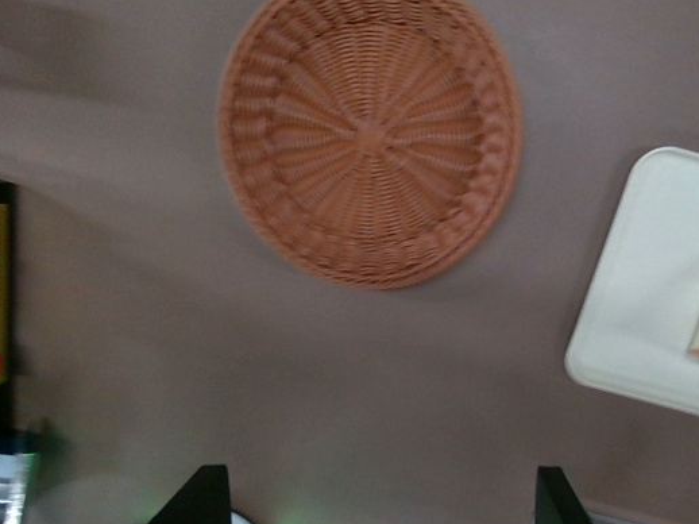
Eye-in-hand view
How far forward of the tool tip is the basket at pixel 370,127, along the tool axis in m? Leave out the unit. Answer: 0.400
How far left or right should I steer the arm to line up with the basket at pixel 370,127 in m? Answer: 0.042 to the left
